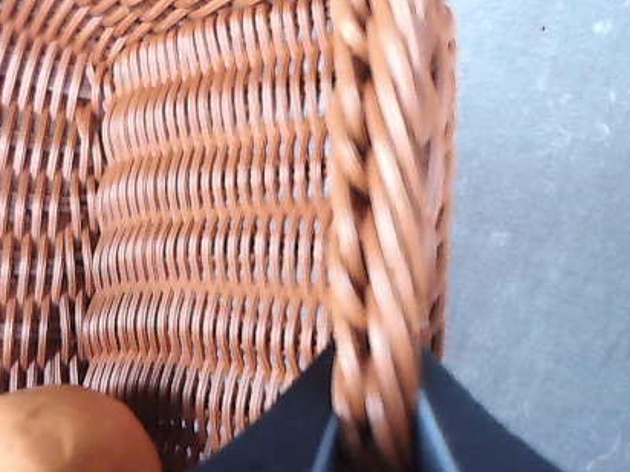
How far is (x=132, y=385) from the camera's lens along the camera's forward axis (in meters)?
0.21

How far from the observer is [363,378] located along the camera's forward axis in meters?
0.10

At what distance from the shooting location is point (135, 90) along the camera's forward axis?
0.23 metres

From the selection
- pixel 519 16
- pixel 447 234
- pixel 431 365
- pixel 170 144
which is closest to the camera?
pixel 431 365

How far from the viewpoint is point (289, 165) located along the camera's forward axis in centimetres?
18.6

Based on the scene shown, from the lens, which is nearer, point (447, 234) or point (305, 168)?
point (447, 234)

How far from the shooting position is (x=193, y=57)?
218 mm

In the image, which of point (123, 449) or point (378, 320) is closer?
point (378, 320)

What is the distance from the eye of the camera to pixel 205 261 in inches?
7.71

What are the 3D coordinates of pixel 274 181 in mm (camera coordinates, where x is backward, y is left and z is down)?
(-188, 11, -15)

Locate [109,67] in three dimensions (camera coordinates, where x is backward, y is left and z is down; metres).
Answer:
(-0.241, 0.069, -0.057)

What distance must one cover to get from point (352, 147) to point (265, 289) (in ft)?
0.30

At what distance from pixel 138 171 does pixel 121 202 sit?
0.038 ft

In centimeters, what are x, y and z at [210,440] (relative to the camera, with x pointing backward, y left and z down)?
(-18.6, 2.7, 5.4)

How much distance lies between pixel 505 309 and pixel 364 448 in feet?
1.02

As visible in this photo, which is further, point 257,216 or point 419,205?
point 257,216

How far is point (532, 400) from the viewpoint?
360 mm

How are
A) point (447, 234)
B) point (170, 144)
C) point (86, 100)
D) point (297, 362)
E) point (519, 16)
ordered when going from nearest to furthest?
point (447, 234)
point (297, 362)
point (170, 144)
point (86, 100)
point (519, 16)

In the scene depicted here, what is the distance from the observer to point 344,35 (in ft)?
0.32

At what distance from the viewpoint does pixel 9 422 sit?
0.568 feet

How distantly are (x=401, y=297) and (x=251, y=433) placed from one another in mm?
27

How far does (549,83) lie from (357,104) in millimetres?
397

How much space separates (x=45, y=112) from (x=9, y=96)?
0.038ft
